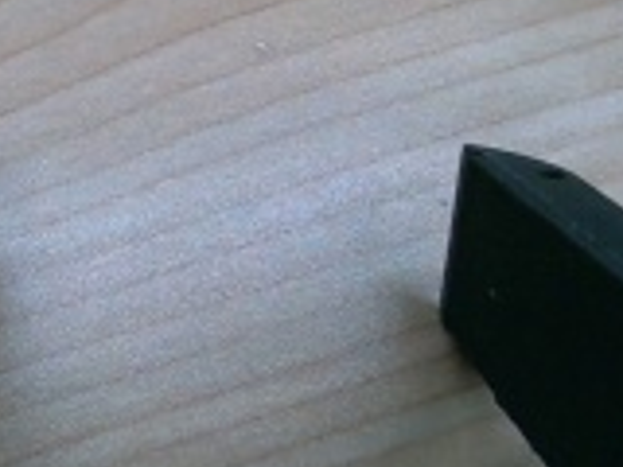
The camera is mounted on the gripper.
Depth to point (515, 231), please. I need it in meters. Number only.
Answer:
0.087
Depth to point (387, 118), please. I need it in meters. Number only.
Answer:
0.127
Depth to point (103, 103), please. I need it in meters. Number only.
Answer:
0.119
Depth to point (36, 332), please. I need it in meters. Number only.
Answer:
0.103
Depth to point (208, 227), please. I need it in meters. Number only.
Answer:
0.114
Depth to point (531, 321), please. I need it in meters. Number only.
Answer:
0.086
